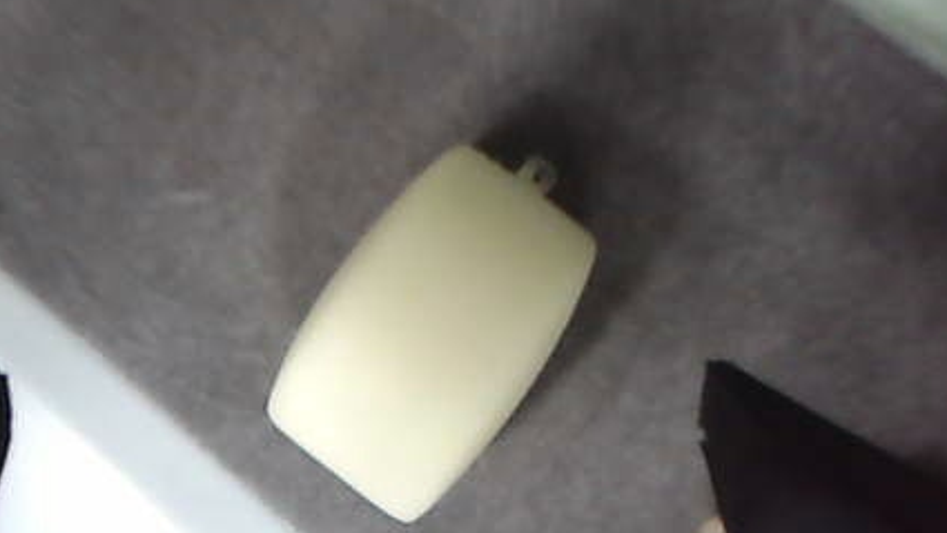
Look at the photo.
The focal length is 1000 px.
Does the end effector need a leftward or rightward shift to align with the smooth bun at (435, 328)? right
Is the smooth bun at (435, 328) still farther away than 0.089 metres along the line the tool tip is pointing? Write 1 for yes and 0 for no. 0
